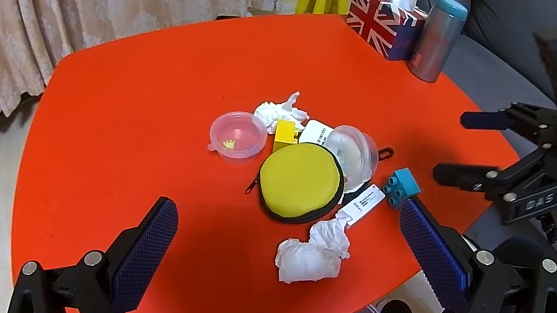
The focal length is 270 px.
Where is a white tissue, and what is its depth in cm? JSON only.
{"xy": [267, 111], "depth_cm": 29.2}
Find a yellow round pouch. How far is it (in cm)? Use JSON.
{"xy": [301, 178], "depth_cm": 22.9}
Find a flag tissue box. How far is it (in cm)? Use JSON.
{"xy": [390, 29], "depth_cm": 44.5}
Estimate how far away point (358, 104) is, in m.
0.371
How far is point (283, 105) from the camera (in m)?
0.295
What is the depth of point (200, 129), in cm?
30.1
